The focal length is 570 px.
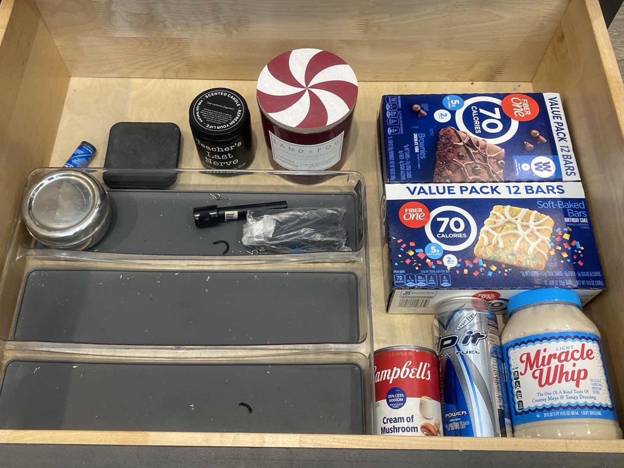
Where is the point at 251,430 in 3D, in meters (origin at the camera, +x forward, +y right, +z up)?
(0.64, -0.07, -0.22)

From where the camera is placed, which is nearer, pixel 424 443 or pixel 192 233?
pixel 424 443

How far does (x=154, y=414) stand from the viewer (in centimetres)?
64

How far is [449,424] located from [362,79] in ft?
1.76

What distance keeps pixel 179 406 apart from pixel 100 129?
45cm

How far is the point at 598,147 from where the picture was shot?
2.37 feet

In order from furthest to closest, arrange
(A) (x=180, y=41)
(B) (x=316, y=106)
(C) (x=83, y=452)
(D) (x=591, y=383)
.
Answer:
(A) (x=180, y=41)
(B) (x=316, y=106)
(D) (x=591, y=383)
(C) (x=83, y=452)

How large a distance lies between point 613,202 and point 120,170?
63 centimetres

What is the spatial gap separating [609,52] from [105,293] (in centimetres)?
69

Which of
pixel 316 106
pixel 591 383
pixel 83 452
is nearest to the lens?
pixel 83 452

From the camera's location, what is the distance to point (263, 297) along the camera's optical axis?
0.71 metres

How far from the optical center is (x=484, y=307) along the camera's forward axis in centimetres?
67

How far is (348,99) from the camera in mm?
715

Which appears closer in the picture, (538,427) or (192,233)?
(538,427)

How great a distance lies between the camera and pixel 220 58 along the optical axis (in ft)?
2.85

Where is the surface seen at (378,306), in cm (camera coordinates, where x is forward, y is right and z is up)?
(75, 9, -9)

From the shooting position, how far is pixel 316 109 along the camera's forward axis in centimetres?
71

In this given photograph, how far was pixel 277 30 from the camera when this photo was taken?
82 centimetres

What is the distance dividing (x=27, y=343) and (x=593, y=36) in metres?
0.80

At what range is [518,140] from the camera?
77 cm

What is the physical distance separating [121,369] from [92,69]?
19.2 inches

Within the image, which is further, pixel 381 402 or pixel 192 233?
pixel 192 233

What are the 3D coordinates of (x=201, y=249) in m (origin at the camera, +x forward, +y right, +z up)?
(0.74, -0.14, -0.02)
